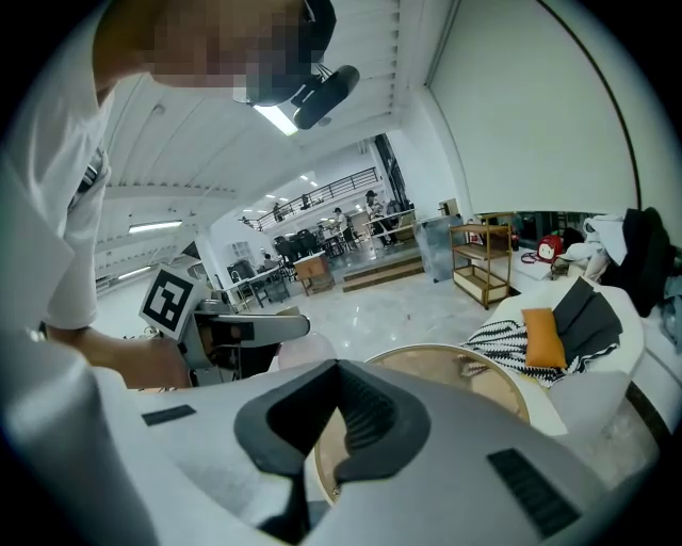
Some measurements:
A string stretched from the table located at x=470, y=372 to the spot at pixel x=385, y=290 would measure 183 centimeters.
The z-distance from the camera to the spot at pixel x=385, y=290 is 224 centimeters.
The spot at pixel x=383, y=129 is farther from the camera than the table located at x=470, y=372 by 186 centimeters.
